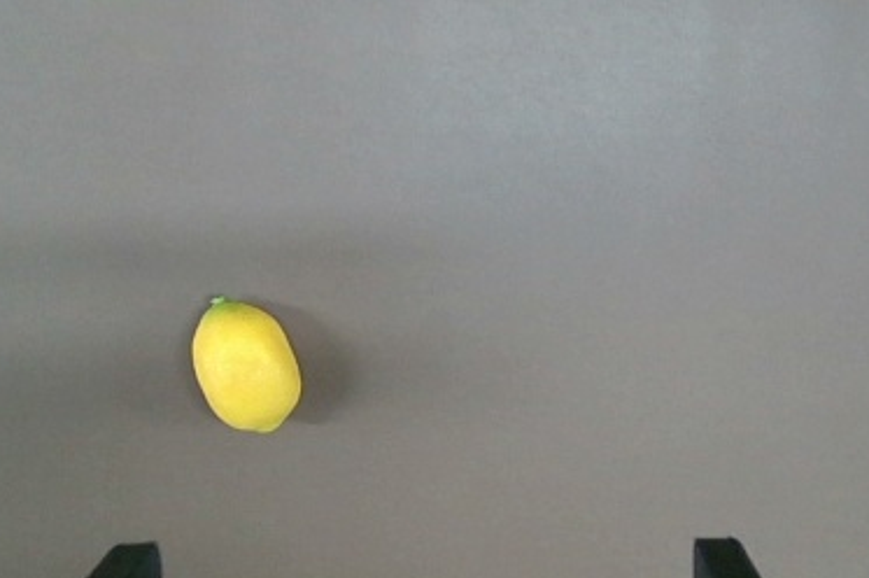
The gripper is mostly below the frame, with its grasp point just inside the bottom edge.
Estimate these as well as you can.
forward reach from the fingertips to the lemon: 0.385 m.
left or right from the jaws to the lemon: Left.
